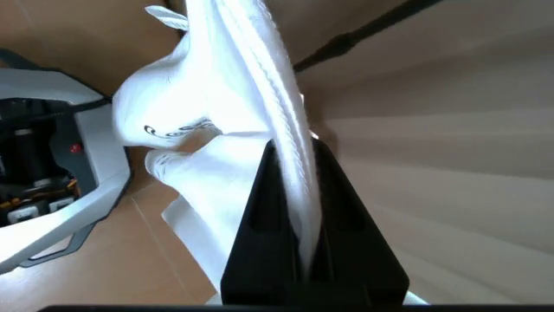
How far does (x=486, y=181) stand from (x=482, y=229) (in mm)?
151

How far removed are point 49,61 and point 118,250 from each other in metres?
0.716

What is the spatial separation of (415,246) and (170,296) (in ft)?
3.256

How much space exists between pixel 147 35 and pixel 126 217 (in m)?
0.702

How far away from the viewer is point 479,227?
735 mm

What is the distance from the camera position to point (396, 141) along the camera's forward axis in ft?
2.852

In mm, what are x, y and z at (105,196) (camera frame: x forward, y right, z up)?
(834, -508, -119)

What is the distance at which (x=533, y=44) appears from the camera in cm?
48.5

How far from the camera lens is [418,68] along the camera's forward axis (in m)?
0.699

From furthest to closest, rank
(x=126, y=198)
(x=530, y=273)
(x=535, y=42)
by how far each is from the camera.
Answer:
1. (x=126, y=198)
2. (x=530, y=273)
3. (x=535, y=42)

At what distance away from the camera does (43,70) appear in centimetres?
77.9

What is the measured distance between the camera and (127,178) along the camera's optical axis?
2.810 ft

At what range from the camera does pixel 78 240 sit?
0.851m

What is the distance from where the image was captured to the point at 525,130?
55.0cm

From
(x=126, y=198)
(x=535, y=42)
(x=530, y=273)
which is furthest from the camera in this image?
(x=126, y=198)

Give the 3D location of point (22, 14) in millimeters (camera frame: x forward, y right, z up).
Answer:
(897, -814, 459)

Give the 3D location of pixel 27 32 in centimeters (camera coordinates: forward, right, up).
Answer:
(90.6, -80.9, 40.5)

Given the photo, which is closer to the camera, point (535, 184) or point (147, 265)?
point (535, 184)

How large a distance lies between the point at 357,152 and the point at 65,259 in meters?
1.140

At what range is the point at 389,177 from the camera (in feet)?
3.151

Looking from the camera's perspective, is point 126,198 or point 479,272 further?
point 126,198

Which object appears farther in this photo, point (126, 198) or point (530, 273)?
point (126, 198)

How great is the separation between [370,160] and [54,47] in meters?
1.163
